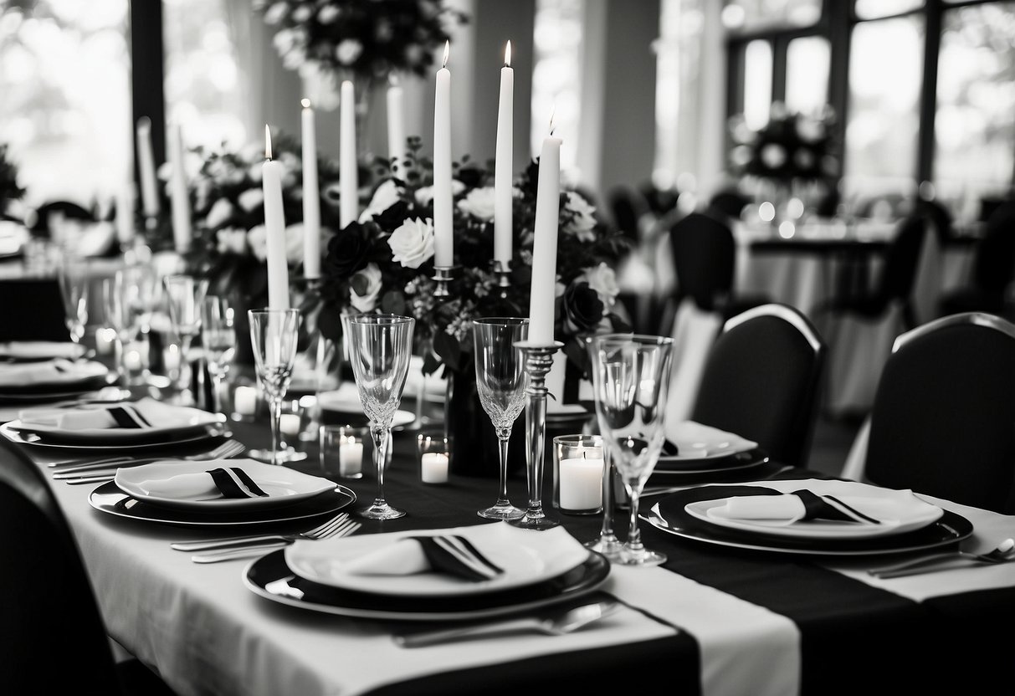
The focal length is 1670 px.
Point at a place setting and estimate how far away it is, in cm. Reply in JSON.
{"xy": [809, 519], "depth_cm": 162.6}
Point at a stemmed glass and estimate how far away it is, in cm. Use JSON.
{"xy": [633, 417], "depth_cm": 152.1}
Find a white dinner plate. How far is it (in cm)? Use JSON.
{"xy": [486, 538], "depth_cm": 153.8}
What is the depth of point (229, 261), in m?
2.64
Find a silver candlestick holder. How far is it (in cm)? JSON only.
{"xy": [537, 430], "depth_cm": 171.9}
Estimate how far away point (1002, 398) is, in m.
2.08
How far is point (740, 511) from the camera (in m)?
1.65
